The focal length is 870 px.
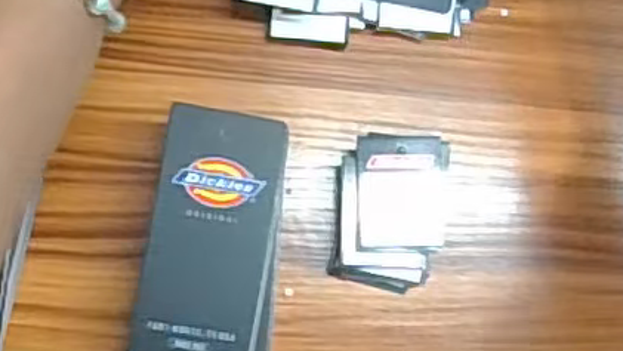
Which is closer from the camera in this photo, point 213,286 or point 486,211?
point 213,286

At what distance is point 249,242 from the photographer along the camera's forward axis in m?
0.373

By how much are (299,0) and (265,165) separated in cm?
7.7

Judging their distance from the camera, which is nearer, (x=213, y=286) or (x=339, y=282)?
(x=213, y=286)

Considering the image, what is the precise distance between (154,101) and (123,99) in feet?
0.044

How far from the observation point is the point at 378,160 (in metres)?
0.388

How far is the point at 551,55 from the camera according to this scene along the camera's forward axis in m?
0.424

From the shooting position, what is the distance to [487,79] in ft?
1.385

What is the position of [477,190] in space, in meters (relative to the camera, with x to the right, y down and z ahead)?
(0.080, 0.007, 0.414)

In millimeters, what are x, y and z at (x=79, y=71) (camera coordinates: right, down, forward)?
(-83, -37, 327)

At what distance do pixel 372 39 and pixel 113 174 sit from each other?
136 mm

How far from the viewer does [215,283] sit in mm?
371

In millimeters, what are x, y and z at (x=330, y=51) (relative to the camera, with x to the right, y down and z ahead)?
(10, -58, 417)

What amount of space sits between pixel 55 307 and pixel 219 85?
12.6 cm

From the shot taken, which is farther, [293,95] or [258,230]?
[293,95]

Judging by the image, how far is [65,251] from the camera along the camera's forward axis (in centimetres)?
40.4

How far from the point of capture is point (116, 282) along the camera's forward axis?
40.5cm

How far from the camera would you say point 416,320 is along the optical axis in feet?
1.326

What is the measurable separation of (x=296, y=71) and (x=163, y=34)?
0.204ft

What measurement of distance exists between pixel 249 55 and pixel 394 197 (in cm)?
9.7

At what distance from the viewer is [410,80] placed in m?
0.421
